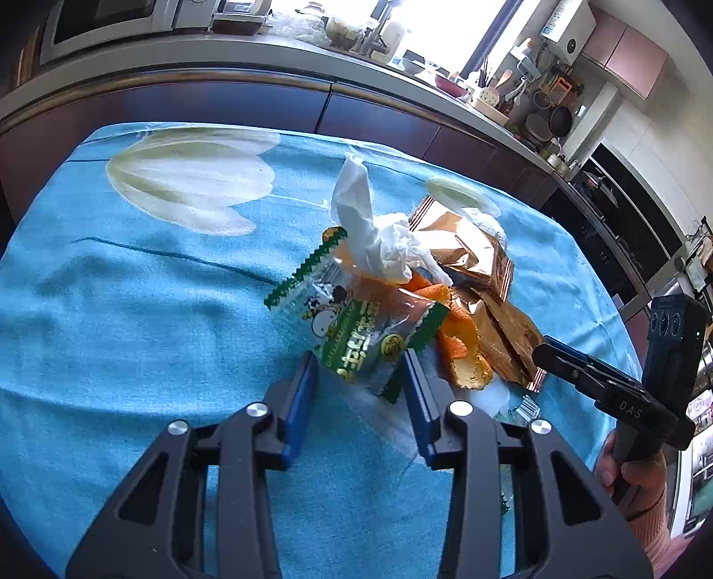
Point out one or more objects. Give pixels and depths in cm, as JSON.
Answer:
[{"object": "blue tablecloth", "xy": [134, 312], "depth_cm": 10.1}]

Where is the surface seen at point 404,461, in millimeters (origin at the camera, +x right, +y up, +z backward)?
(22, -85, -114)

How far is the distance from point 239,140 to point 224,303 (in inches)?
6.81

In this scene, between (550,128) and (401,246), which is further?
(550,128)

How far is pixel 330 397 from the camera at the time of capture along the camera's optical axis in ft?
0.399

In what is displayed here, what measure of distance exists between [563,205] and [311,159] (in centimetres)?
154.3

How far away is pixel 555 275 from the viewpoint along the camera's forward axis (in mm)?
339

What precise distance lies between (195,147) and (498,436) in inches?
10.93

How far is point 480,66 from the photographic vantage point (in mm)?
1101

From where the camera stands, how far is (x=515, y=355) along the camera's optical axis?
18.1cm

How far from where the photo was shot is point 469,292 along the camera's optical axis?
0.197 meters

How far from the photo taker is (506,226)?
0.337 metres

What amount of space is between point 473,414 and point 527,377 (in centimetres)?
14.3

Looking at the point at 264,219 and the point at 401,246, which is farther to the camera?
the point at 264,219

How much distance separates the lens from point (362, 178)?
0.399 ft

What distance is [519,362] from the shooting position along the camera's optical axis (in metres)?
0.179

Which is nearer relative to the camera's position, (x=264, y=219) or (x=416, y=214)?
(x=264, y=219)

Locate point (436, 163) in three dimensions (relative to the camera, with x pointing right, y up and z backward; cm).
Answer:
(23.3, 37.5, -74.7)
